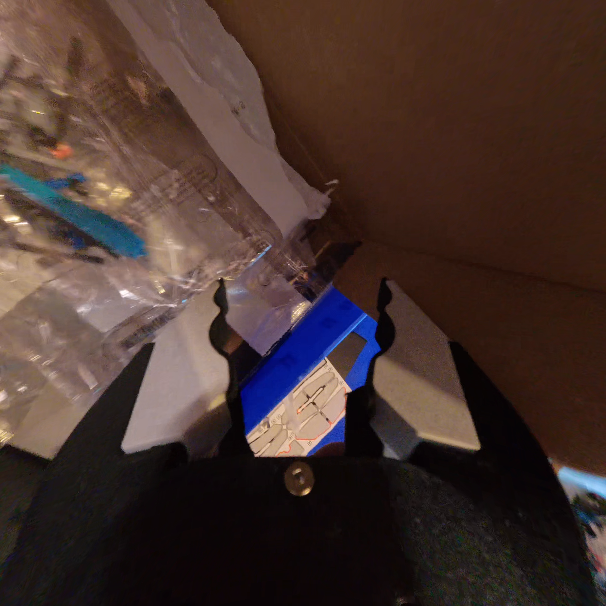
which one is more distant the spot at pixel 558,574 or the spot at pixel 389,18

the spot at pixel 389,18

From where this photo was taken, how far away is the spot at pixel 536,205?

3.2 inches

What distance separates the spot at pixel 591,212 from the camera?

2.7 inches

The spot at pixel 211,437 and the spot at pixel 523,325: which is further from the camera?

the spot at pixel 523,325

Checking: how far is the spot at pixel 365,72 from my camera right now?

3.7 inches

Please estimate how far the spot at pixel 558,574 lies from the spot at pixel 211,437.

2.8 inches

